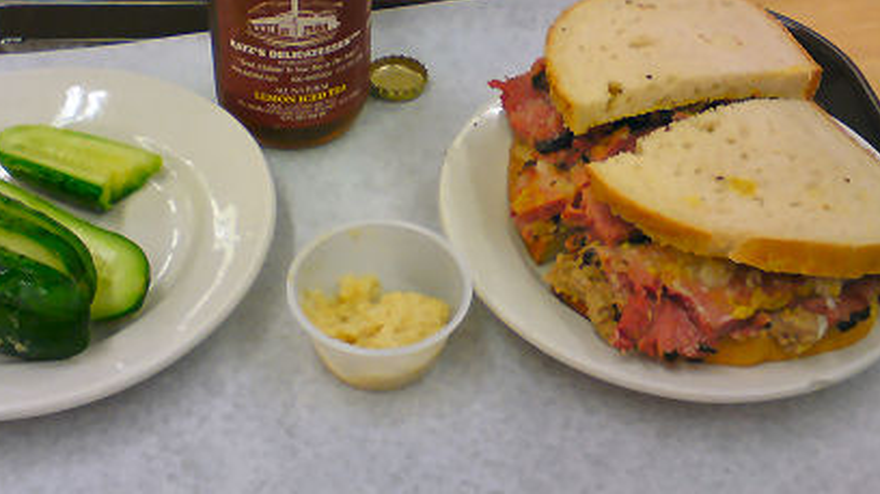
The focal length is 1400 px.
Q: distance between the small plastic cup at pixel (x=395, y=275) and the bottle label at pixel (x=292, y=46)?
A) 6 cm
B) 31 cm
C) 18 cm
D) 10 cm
D) 10 cm
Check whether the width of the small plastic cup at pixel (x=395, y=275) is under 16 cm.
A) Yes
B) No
A) Yes
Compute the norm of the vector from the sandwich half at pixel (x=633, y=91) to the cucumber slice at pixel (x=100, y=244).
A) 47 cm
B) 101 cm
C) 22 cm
C) 22 cm
